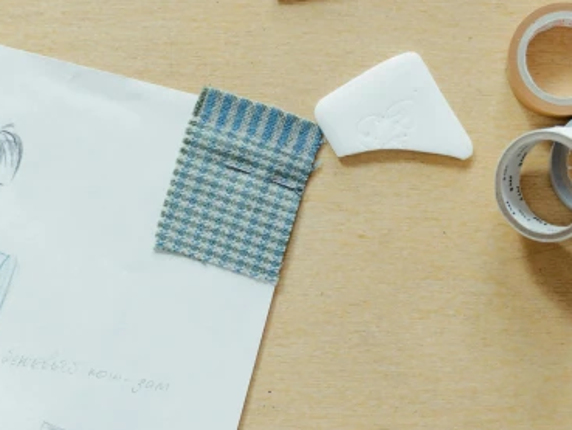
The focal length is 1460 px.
Relative to the camera, the woven plaid fabric piece at (237,185) sits at a depth of twenty inches.
Judging by eye, the white chalk piece at (392,112) is twenty inches from the camera.
The image puts point (267,388) at a depth of twenty inches.
The distance from the camera to point (318,219) is twenty inches.
distance from point (310,75) to point (267,388) is roughly four inches
Relative to the camera, point (310,75) sits at a depth of twenty inches.
